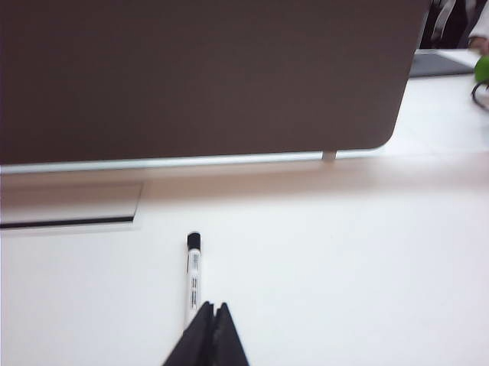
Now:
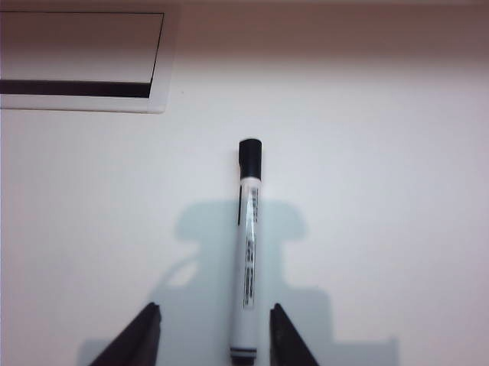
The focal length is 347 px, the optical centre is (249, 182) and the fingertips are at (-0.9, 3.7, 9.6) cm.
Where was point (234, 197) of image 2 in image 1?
[184, 262]
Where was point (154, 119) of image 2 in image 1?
[135, 232]
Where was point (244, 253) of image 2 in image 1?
[190, 284]
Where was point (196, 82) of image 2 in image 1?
[162, 213]
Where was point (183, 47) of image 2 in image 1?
[154, 198]
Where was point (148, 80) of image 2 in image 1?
[133, 214]
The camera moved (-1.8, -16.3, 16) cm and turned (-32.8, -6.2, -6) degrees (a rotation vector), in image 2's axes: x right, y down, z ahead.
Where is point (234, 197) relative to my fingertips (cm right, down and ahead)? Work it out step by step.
In image 1: (184, 262)
Lens distortion: small
With the camera's turn undone = (184, 262) rotated by (32.8, 6.2, 6) degrees = (224, 52)
Shift in y = 52 - 197 = -145 px
Pixels from centre = 52 - 182 = -130 px
Depth = (focal length × move down - pixels from centre × move ahead) / shift = (347 × (-16.3) - (-130) × 16) / (-145) = (-5656.1 - (-2080)) / (-145) = -3576.1 / (-145) = 24.7 cm
Right of the camera = (x - centre x) × depth / focal length = (234 - 249) × 24.7 / 347 = -1.1 cm
Down from the camera = (y - centre y) × depth / focal length = (197 - 182) × 24.7 / 347 = 1.1 cm
Offset = (right, down, depth) - fingertips = (-1.1, 1.1, 24.7) - (-0.9, 3.7, 9.6) = (-0.2, -2.6, 15.1) cm
Would closing now pinch that exact spot? no
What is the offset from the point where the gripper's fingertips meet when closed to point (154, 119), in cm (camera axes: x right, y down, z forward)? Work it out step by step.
In image 1: (135, 232)
Lens distortion: small
With the camera's turn undone = (135, 232) rotated by (32.8, 6.2, 6) degrees = (174, 13)
Shift in y = 13 - 119 = -106 px
Pixels from centre = 13 - 182 = -169 px
Depth = (focal length × move down - pixels from centre × move ahead) / shift = (347 × (-16.3) - (-169) × 16) / (-106) = (-5656.1 - (-2704)) / (-106) = -2952.1 / (-106) = 27.8 cm
Right of the camera = (x - centre x) × depth / focal length = (154 - 249) × 27.8 / 347 = -7.6 cm
Down from the camera = (y - centre y) × depth / focal length = (119 - 182) × 27.8 / 347 = -5.0 cm
Offset = (right, down, depth) - fingertips = (-7.6, -5.0, 27.8) - (-0.9, 3.7, 9.6) = (-6.7, -8.7, 18.2) cm
Would closing now pinch that exact spot? no
